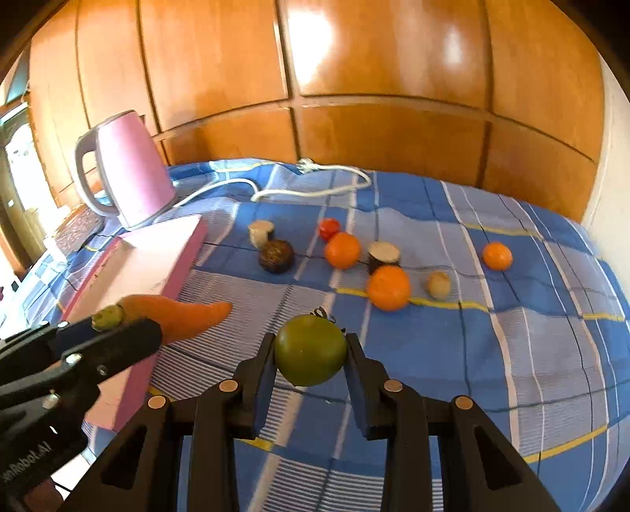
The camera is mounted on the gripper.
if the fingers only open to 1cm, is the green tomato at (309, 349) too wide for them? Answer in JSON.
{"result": true}
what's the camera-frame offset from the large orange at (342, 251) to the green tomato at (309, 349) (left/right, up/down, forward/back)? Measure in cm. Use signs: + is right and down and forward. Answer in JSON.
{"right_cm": -3.3, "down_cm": 5.4, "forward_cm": -14.4}
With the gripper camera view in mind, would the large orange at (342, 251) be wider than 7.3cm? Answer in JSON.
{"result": false}
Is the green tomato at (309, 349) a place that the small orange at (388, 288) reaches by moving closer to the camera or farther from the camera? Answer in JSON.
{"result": "closer"}
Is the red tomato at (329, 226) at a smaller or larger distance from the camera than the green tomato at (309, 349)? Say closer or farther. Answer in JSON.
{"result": "farther"}
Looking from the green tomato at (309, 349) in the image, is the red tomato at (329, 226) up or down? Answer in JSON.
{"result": "up"}
